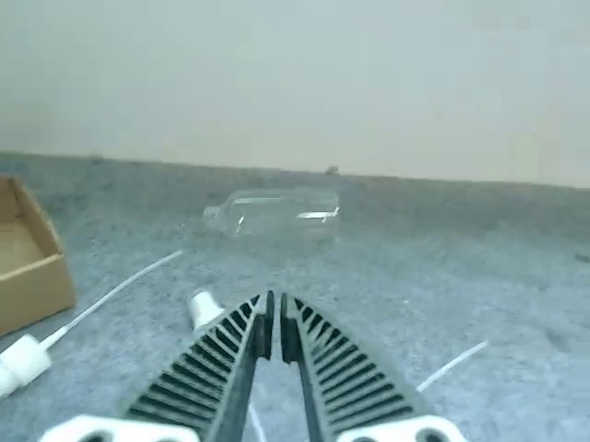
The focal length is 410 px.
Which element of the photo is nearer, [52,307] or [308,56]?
[52,307]

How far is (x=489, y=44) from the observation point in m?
0.382

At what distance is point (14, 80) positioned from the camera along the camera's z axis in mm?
433

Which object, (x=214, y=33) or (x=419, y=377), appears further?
(x=214, y=33)

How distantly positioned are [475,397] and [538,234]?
20.0cm

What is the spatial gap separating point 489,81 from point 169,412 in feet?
1.367

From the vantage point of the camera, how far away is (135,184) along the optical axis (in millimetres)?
431

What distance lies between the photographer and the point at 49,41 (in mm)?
409

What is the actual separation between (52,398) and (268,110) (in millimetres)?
310

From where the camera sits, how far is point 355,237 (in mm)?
363

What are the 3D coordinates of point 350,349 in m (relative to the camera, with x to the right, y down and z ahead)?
(0.011, 0.031, 0.101)

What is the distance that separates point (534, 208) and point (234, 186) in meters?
0.301

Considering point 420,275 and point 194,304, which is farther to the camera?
point 420,275

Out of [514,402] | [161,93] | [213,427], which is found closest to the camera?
[213,427]

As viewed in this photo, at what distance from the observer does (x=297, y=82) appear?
1.355 ft

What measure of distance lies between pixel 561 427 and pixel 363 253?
0.173 metres

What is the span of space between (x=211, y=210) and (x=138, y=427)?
1.081 feet

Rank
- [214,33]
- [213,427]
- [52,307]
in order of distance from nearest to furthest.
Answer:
[213,427] → [52,307] → [214,33]

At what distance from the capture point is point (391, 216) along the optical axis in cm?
39.1

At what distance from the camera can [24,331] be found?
26.4cm

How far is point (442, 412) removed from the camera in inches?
8.91

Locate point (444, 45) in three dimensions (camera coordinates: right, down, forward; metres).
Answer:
(0.129, -0.163, 0.385)

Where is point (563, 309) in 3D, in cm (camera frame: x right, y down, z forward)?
(18.3, 6.2, 29.5)
